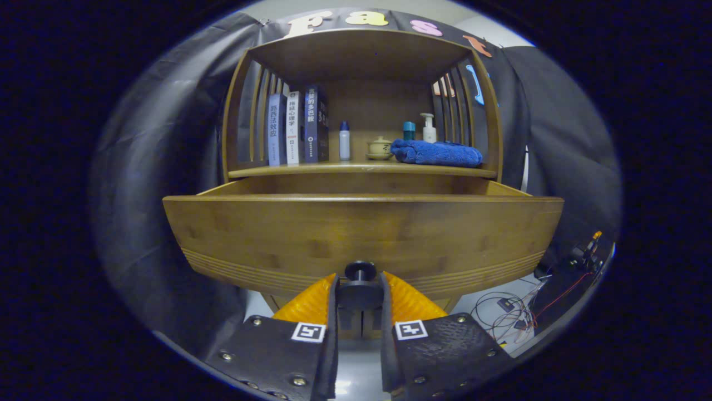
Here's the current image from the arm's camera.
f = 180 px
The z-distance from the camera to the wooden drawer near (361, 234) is fourteen centimetres.
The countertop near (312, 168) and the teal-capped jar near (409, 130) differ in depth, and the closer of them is the countertop.
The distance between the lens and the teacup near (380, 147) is fifty-one centimetres.
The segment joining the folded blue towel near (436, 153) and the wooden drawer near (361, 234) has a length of twenty-eight centimetres.
